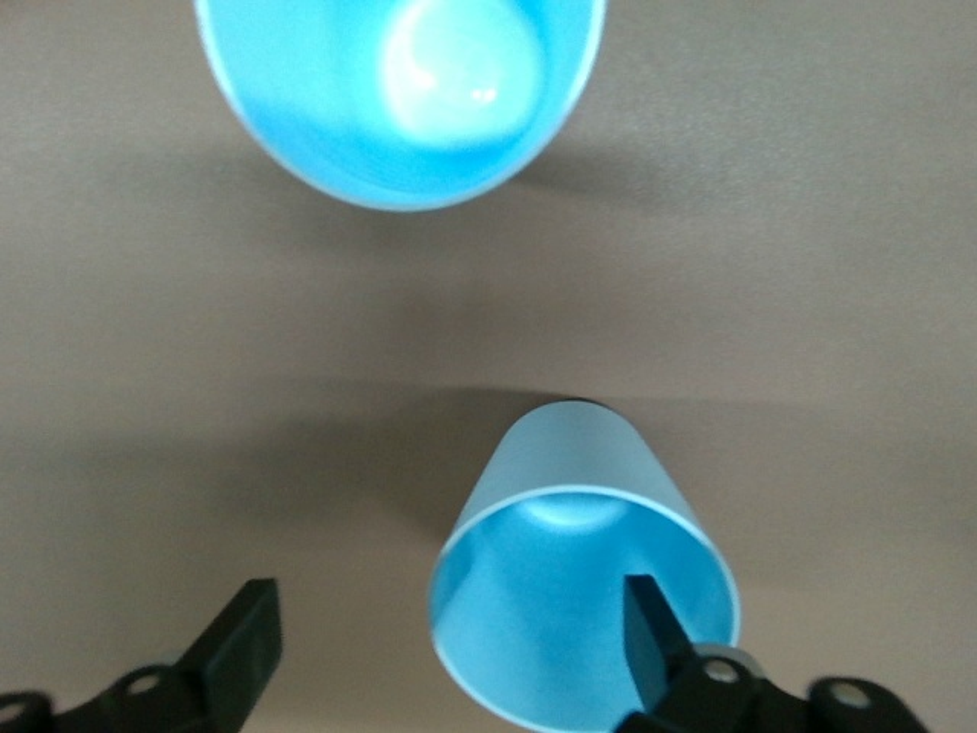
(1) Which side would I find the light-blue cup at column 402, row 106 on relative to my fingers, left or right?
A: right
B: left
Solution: B: left
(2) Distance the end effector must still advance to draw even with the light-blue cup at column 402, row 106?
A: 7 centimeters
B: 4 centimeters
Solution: B: 4 centimeters
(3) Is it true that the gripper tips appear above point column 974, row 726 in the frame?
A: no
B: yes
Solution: B: yes
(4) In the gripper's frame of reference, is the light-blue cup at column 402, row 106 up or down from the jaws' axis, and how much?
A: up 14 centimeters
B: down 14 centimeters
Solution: A: up 14 centimeters
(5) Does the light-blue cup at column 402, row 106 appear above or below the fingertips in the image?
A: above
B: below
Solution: A: above
